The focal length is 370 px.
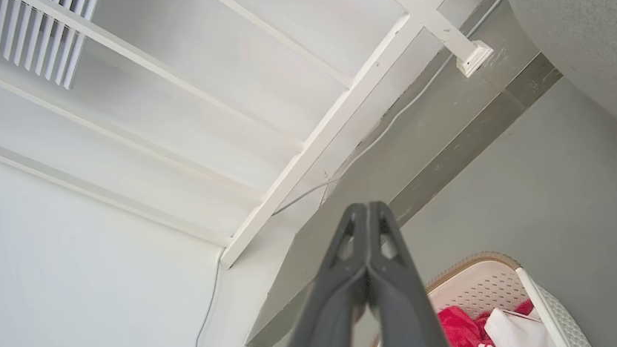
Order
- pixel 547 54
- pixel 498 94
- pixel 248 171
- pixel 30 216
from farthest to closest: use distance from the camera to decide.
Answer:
pixel 248 171, pixel 30 216, pixel 498 94, pixel 547 54

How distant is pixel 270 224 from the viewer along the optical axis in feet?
3.866

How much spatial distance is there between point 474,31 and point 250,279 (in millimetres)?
936

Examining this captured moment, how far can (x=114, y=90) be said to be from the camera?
41.02 inches

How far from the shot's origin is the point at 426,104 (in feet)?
2.815

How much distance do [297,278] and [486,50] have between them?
754mm

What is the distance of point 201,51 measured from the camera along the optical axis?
1010mm

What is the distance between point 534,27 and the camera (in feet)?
1.248

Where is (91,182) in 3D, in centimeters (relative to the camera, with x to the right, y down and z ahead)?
(-54.9, 2.3, 99.1)

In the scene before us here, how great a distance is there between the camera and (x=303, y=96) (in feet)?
3.534

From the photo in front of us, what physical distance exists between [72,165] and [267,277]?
611 mm

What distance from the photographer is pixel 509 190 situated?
0.602 metres

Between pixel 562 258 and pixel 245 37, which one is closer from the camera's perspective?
pixel 562 258

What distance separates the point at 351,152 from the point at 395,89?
0.235 m

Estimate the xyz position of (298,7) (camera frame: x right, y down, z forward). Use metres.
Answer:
(-0.022, -0.420, 0.936)

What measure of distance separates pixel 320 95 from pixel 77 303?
2.777ft

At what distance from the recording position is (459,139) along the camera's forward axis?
2.293 ft

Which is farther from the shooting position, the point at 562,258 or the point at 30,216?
the point at 30,216

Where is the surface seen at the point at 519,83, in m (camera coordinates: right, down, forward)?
(0.389, -0.167, 0.627)

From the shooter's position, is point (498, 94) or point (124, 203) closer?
point (498, 94)

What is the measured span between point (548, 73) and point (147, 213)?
97.5cm

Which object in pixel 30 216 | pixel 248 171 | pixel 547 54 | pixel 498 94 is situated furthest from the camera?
pixel 248 171

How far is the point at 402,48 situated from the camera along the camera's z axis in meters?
0.735
